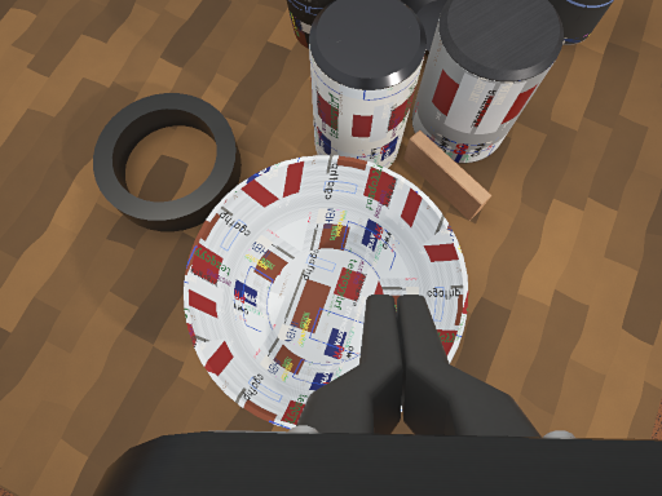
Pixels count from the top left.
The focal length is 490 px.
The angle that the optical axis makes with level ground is 73°.
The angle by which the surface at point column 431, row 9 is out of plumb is 89°.
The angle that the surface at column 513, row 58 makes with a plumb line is 90°.
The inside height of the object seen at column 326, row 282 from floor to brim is 6.5 cm.
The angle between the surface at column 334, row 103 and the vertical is 0°.
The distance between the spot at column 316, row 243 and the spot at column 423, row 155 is 10.0 cm.
